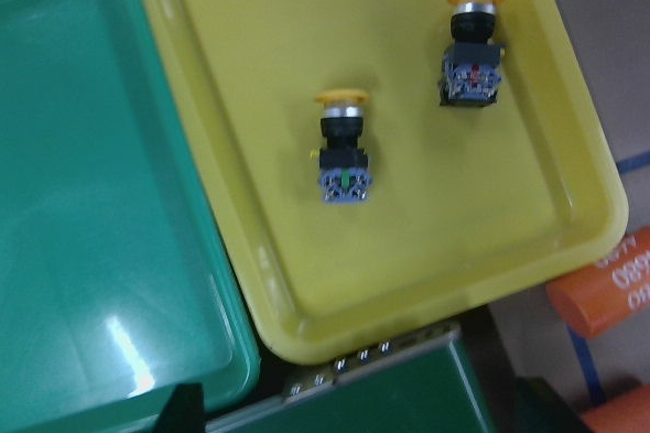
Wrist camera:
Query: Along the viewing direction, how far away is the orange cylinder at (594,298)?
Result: About 13.2 inches
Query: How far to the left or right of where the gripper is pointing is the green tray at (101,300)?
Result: 6.5 inches left
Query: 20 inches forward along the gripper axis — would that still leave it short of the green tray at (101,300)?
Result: No
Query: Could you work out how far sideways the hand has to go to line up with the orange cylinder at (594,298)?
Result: 6.6 inches right
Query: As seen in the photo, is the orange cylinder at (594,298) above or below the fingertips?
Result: Above
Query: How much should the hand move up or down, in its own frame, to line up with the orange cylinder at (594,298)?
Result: 0.8 inches down
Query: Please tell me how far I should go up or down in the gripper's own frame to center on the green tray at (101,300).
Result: 1.2 inches down
